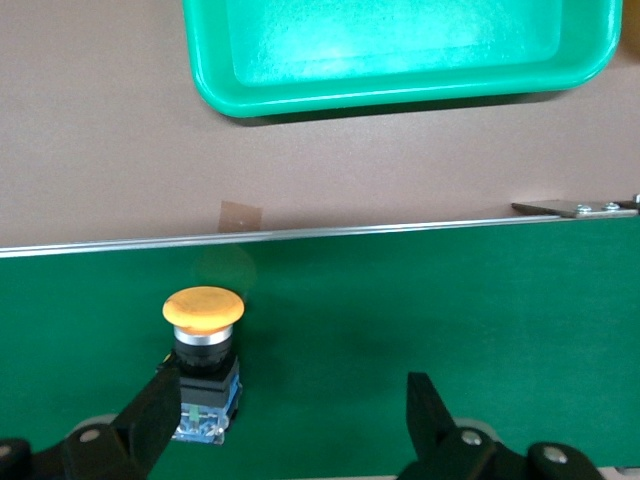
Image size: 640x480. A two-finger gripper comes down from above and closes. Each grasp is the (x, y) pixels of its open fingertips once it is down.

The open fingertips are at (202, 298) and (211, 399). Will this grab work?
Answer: No

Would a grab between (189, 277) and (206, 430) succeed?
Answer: Yes

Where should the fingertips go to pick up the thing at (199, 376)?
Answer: [[155, 351], [260, 361]]

